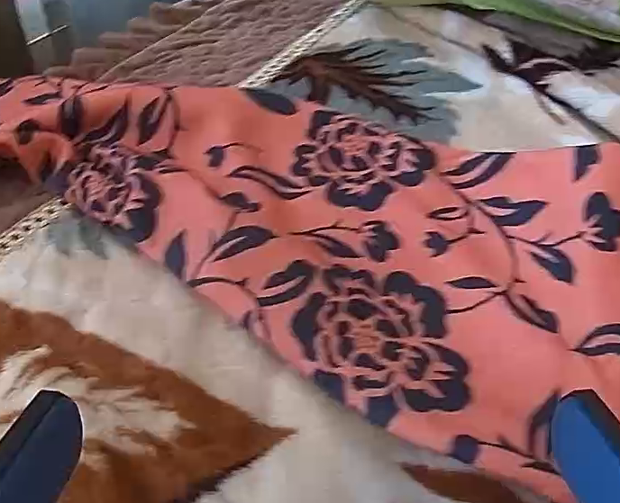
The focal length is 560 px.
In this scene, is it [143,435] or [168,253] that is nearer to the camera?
[143,435]

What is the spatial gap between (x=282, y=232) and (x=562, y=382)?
0.419ft

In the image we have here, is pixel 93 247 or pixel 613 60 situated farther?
pixel 613 60

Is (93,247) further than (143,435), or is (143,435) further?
(93,247)

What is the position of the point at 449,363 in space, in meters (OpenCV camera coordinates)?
(0.051, 0.041, 0.195)

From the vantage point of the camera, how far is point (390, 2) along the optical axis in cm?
37.8

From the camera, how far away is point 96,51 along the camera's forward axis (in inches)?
13.93

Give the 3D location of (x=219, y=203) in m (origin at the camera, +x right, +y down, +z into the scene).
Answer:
(-0.039, -0.020, 0.236)

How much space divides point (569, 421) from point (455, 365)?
0.090m

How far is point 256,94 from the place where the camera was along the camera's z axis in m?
0.292

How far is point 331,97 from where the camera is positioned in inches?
12.87

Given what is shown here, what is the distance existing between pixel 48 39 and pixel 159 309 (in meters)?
0.613

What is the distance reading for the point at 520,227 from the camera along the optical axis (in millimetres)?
235

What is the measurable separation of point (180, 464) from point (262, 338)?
0.187ft

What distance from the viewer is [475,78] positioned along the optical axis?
13.51 inches

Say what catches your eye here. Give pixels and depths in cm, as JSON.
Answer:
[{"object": "salmon-orange garment", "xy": [362, 228], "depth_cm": 24.7}]

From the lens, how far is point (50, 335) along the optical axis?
0.201 meters

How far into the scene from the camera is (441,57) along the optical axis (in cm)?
36.1
